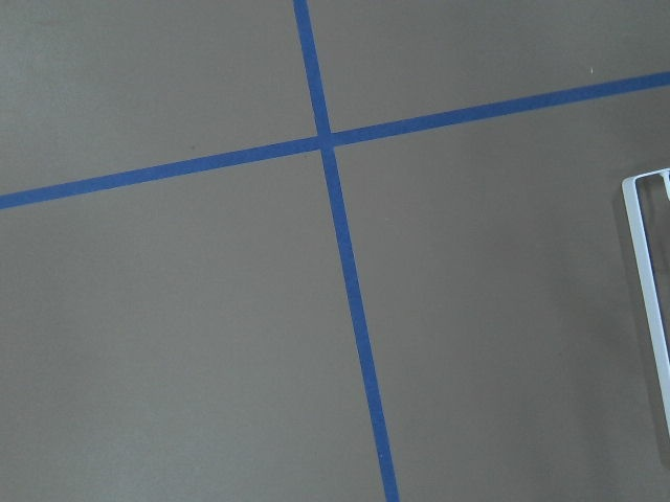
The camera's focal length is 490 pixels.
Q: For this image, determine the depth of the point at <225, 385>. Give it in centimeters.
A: 37.4 cm.
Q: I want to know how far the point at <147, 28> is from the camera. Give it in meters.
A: 0.369 m.
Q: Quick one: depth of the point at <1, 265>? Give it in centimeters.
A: 38.2 cm.
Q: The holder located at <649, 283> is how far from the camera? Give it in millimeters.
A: 351 mm.
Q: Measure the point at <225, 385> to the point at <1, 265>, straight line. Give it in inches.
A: 7.9 in.
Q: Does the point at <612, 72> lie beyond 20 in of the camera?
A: No.
